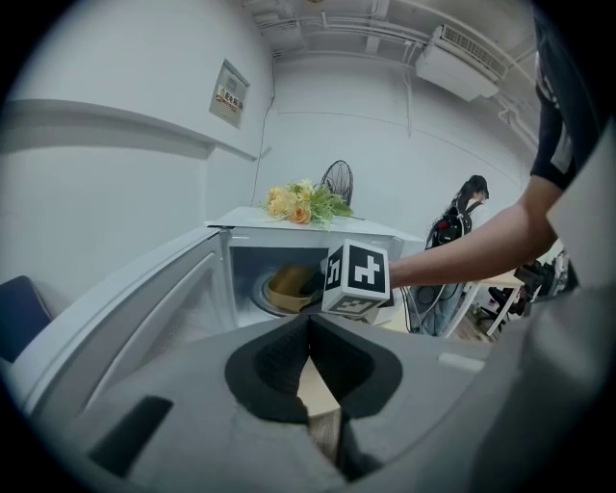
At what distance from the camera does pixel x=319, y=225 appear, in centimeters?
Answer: 25.0 centimeters.
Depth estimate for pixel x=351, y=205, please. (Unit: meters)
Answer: 1.641 meters.
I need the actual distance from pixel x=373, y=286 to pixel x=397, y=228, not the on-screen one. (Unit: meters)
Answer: 1.828 meters.
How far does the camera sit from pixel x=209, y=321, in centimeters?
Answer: 15.2 centimeters.
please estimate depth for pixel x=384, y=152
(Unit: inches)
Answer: 55.7 inches.
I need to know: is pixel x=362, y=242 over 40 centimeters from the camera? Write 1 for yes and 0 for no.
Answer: 0
